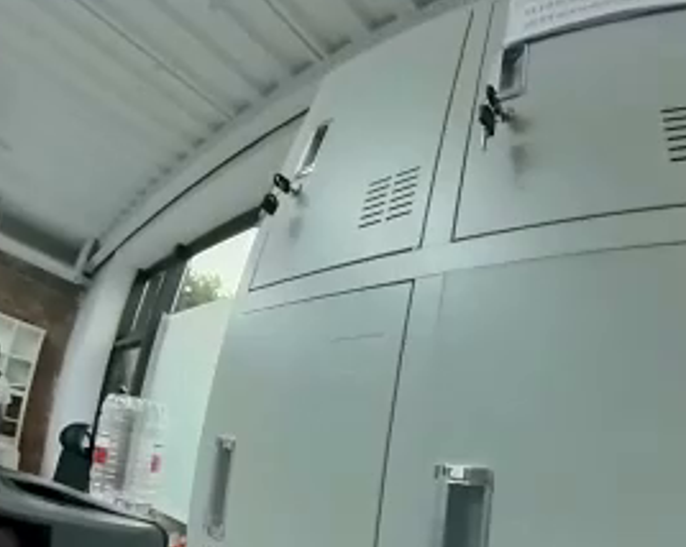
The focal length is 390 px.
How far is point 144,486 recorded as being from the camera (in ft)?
4.210

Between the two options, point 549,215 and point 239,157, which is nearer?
point 549,215

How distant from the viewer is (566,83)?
0.306 m

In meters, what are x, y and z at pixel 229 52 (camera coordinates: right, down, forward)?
(-0.572, -1.021, 1.847)

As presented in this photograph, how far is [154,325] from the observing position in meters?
2.815

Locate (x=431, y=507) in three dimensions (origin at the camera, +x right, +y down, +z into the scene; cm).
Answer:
(4.8, 14.8, 21.4)

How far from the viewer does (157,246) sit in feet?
10.353

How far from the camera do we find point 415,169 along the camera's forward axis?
1.257 ft

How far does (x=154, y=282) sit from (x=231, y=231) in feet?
3.761

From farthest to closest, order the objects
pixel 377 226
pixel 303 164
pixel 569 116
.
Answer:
1. pixel 303 164
2. pixel 377 226
3. pixel 569 116

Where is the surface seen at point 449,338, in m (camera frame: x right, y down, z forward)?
(0.073, 0.045, 0.263)

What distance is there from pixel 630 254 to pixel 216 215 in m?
2.608

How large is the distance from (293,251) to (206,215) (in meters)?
2.332

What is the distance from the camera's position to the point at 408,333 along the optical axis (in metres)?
0.292

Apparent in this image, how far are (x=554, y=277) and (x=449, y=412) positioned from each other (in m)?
0.115

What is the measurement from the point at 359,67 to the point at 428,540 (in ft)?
2.100

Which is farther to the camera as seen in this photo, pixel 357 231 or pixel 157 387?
pixel 157 387

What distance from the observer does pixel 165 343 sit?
2.637 metres

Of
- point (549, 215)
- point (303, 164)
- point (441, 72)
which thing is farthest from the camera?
point (303, 164)

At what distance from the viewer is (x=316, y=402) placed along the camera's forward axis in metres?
0.331

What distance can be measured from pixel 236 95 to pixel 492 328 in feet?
7.136

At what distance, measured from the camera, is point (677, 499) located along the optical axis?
0.384ft

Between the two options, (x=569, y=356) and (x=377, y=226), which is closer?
(x=569, y=356)
